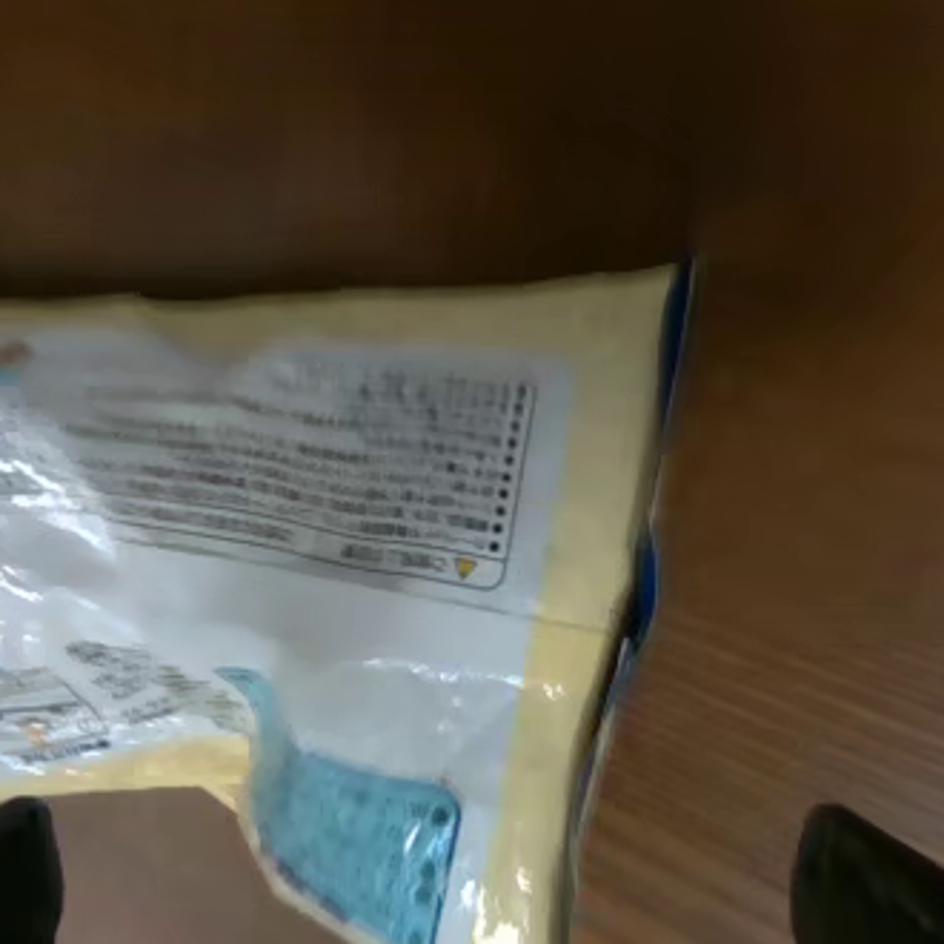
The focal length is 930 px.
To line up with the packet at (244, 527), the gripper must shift left.
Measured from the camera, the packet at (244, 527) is 0.192 m away.
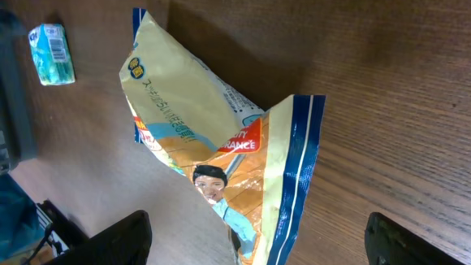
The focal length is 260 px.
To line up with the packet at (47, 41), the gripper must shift left.
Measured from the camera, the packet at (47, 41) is 0.341 m away.
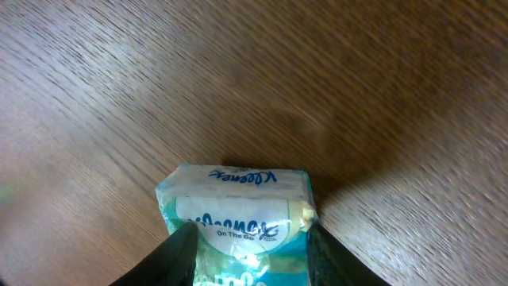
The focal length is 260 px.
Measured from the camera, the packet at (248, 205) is 0.081 m away.
